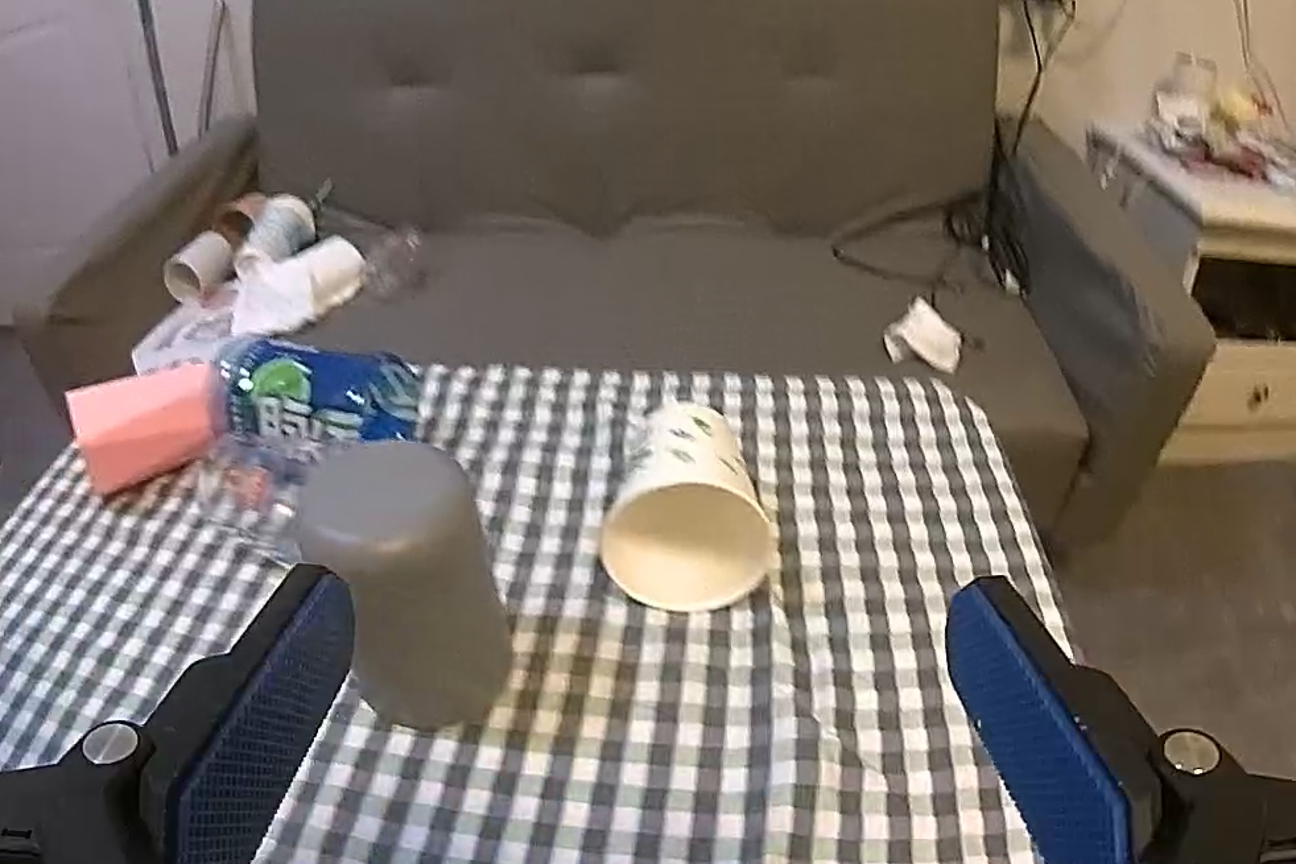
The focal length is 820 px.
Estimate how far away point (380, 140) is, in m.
1.148
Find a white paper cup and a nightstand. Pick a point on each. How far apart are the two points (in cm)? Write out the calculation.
White paper cup: at (686, 536), depth ~ 34.9 cm
Nightstand: at (1287, 297), depth ~ 108.2 cm
Offset in the image plane ~ 108.7 cm
Depth offset = 108.2 - 34.9 = 73.3 cm
Total distance = sqrt(offset in the image plane**2 + depth offset**2) = sqrt(108.7**2 + 73.3**2) = 131.1 cm
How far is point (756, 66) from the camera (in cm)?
107.0
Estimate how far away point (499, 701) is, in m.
0.299
